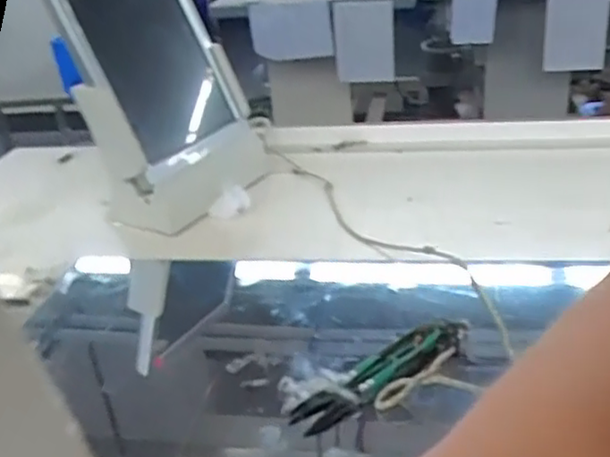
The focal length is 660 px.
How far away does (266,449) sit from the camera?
0.36 meters

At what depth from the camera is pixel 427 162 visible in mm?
724

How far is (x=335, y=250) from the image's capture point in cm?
58.0

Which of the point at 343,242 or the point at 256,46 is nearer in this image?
the point at 343,242

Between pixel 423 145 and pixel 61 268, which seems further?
pixel 423 145

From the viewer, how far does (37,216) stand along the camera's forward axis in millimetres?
679

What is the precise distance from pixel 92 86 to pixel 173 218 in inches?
5.27

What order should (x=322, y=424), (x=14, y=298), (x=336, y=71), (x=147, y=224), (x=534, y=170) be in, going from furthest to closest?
(x=336, y=71), (x=534, y=170), (x=147, y=224), (x=14, y=298), (x=322, y=424)

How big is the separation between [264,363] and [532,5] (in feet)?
7.23

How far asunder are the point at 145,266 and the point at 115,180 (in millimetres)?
109

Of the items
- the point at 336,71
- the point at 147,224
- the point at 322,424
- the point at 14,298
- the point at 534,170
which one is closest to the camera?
the point at 322,424

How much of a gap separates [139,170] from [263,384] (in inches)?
10.71

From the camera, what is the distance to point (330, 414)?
37.0cm

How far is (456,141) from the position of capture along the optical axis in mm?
729

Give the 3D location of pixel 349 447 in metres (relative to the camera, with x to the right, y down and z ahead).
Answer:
(0.023, 0.115, 0.350)

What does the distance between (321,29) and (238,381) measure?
2193mm

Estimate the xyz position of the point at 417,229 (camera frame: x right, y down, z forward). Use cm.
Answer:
(10.5, 0.1, 61.2)

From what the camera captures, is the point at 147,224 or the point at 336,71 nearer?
the point at 147,224

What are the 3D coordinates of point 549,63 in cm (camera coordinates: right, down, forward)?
(89.8, -60.8, 237.2)

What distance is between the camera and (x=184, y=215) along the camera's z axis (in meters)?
0.62

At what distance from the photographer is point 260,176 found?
0.72m

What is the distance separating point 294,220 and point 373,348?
22.9cm

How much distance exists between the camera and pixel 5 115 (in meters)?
2.60
